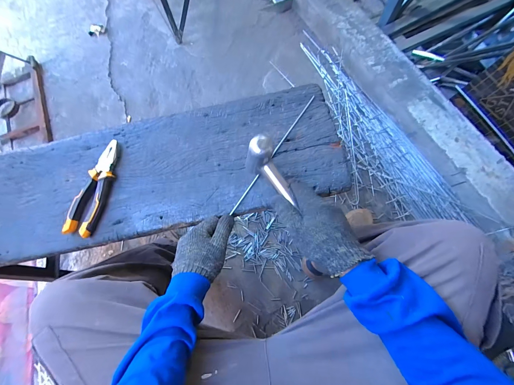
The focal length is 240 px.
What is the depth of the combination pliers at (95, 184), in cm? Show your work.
Opposite edges: (115, 139), (75, 232)
True size across the view ≈ 20.3 cm
Size in the image = √((115 − 75)² + (232 − 139)²) = 101 px
Depth = focal length × true size ÷ size in the image = 240 × 20.3 ÷ 101 = 48.2 cm
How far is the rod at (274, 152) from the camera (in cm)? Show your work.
Opposite edges: (314, 95), (230, 215)
True size across the view ≈ 29.1 cm
Size in the image = √((314 − 230)² + (215 − 95)²) = 146 px
Depth = focal length × true size ÷ size in the image = 240 × 29.1 ÷ 146 = 47.8 cm
